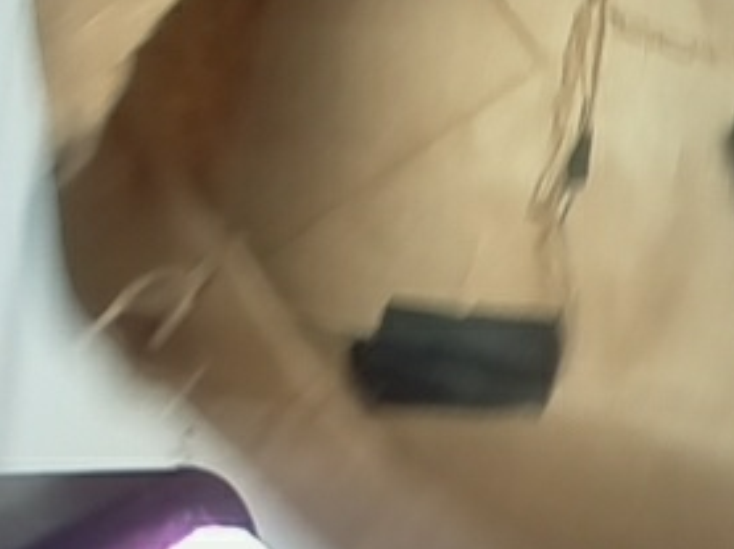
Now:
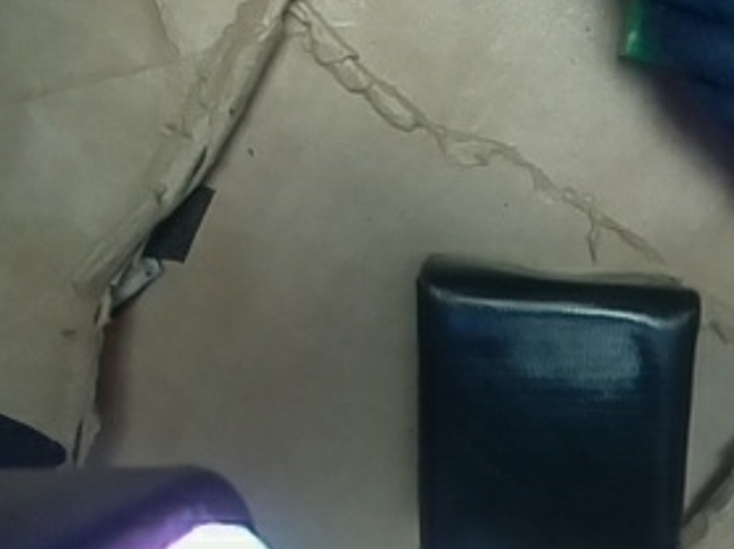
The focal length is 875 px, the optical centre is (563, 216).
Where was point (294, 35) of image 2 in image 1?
[608, 25]
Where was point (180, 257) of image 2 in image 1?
[585, 177]
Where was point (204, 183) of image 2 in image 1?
[586, 128]
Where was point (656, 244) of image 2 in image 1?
out of view
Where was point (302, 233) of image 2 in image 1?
[651, 137]
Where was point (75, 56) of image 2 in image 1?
[490, 81]
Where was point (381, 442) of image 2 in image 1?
out of view
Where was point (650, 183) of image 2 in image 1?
out of view
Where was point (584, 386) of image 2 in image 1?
out of view
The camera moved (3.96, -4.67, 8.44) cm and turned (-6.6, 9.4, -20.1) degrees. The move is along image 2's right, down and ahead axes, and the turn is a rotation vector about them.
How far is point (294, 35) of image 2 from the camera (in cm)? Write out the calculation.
In image 1: (608, 25)
Lens distortion: small
Without the rotation = (608, 25) rotated by (6.6, -9.4, 20.1) degrees = (549, -79)
Shift in x = 549 − 294 = 255 px
Pixels from centre = 549 − 563 = -14 px
Depth = (focal length × move right − pixels from centre × move ahead) ÷ shift = (875 × 3.96 − (-14) × 8.44) ÷ 255 = (3465 − (-118.16)) ÷ 255 = 3583.16 ÷ 255 = 14.1 cm
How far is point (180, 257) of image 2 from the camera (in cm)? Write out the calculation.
In image 1: (585, 177)
Lens distortion: small
Without the rotation = (585, 177) rotated by (6.6, -9.4, 20.1) degrees = (473, 61)
Shift in x = 473 − 180 = 293 px
Pixels from centre = 473 − 563 = -90 px
Depth = (focal length × move right − pixels from centre × move ahead) ÷ shift = (875 × 3.96 − (-90) × 8.44) ÷ 293 = (3465 − (-759.6)) ÷ 293 = 4224.6 ÷ 293 = 14.4 cm
